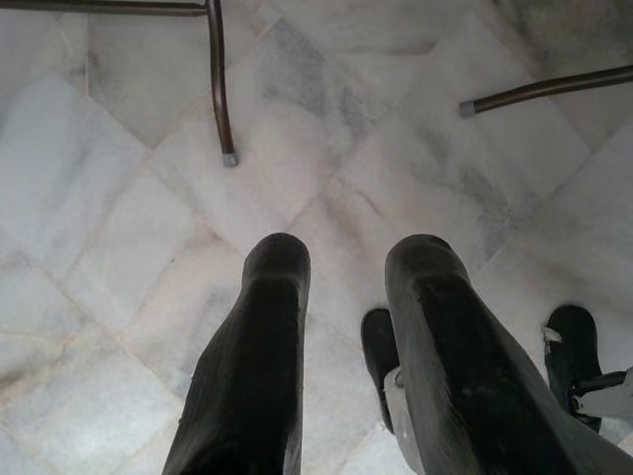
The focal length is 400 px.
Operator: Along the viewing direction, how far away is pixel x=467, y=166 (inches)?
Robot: Roughly 25.1 inches.
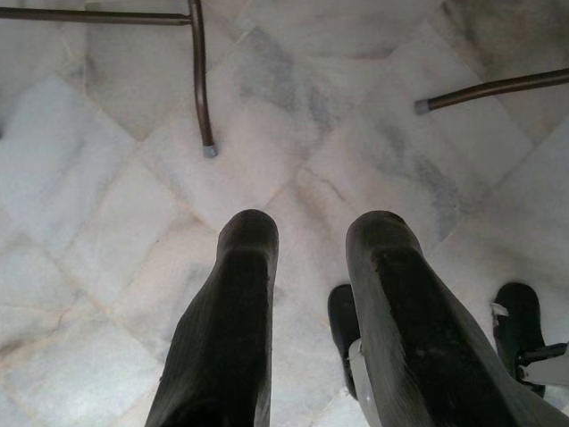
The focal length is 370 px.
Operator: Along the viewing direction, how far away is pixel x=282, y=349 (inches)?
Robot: Roughly 24.7 inches.
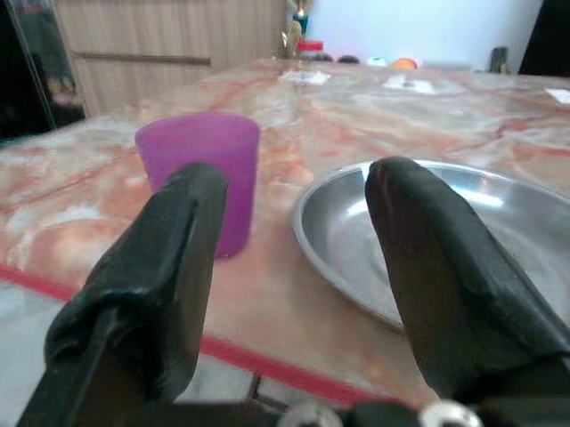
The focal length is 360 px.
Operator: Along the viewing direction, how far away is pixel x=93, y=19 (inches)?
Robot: Roughly 41.3 inches.
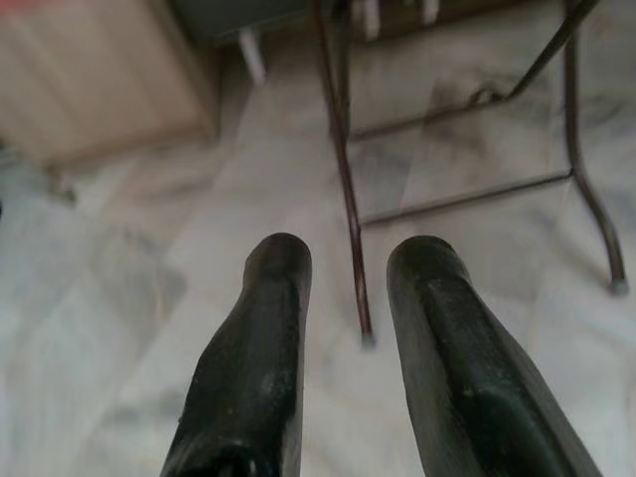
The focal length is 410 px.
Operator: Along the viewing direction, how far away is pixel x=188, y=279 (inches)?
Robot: Roughly 36.2 inches.
